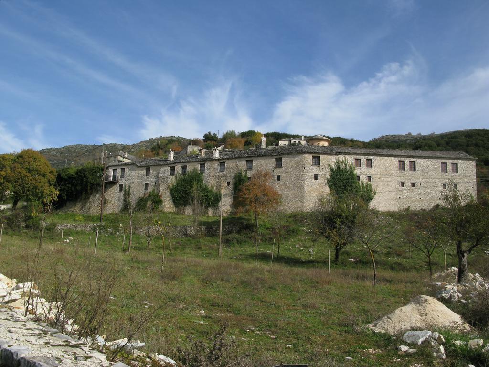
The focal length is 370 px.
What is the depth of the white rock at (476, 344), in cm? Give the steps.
Edge pixels: (467, 344), (483, 343)
Real span ≈ 33.8 cm
Apparent span = sqrt((483 - 467)^2 + (344 - 343)^2) = 16 px
Distance from the camera = focal length * real span / apparent span = 370 * 33.8 / 16 = 781.6 cm
